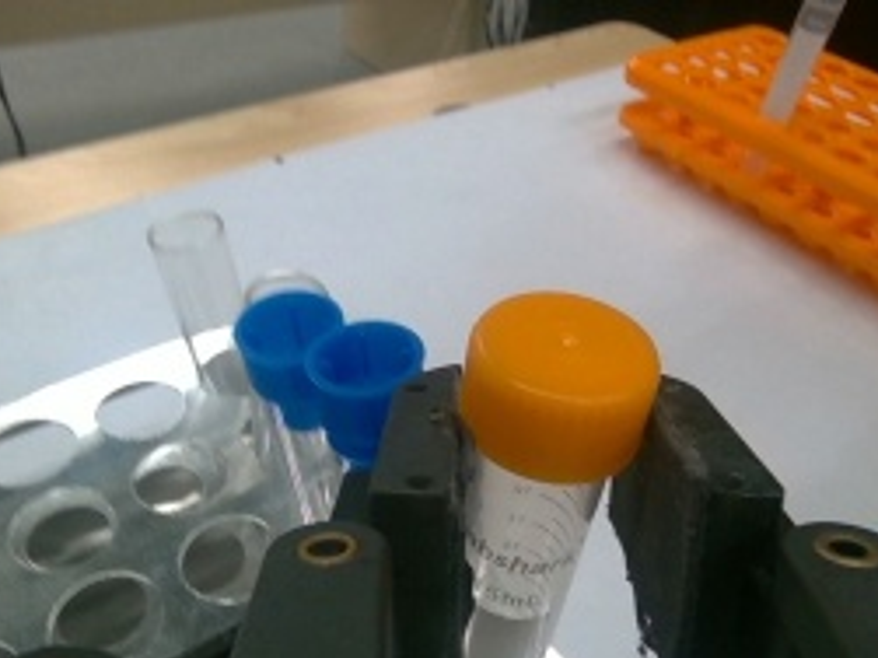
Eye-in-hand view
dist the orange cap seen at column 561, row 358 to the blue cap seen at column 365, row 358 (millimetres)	29
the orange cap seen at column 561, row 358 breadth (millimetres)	22
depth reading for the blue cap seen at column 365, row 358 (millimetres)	107
